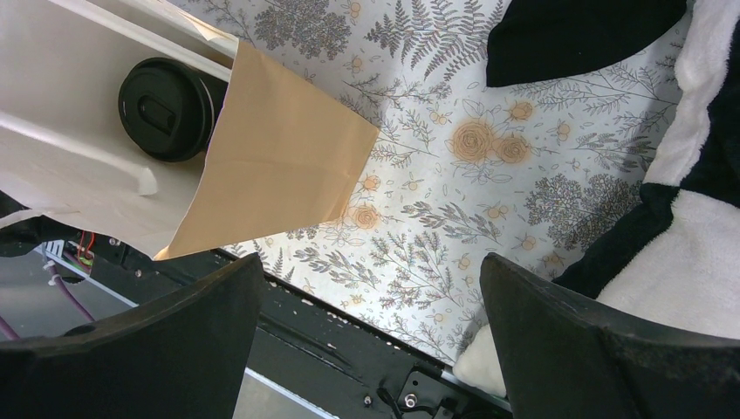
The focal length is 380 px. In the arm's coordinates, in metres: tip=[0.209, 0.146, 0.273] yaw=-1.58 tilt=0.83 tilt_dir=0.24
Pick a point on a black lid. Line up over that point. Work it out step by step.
Black lid: at (165, 113)
Going straight down, the gripper lands at: (439, 212)
Gap right in the image: about -0.218 m
Gap up in the image: about 0.093 m
Image right, in the arm's axes = (cos(yaw), sin(yaw)) = (cos(-1.58), sin(-1.58)) = (-0.009, -1.000)
Image up, in the arm's axes = (-sin(yaw), cos(yaw)) = (1.000, -0.009)
Move = gap right * image right + gap up * image up = -0.218 * (-0.009, -1.000) + 0.093 * (1.000, -0.009) = (0.095, 0.217) m
New position = tip + move = (0.209, 0.146) + (0.095, 0.217) = (0.304, 0.363) m
Length of the move = sqrt(0.095^2 + 0.217^2) = 0.237 m
Lined up to begin with (within 0.02 m)? 0.237 >= 0.02, so no
